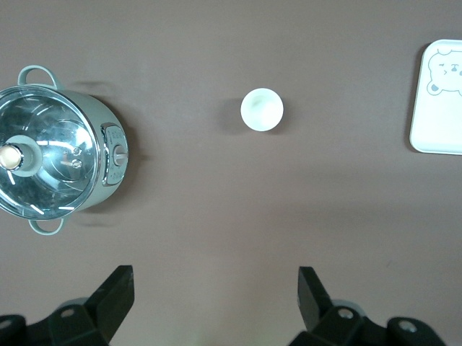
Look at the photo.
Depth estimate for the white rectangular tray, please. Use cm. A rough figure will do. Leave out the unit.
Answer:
57
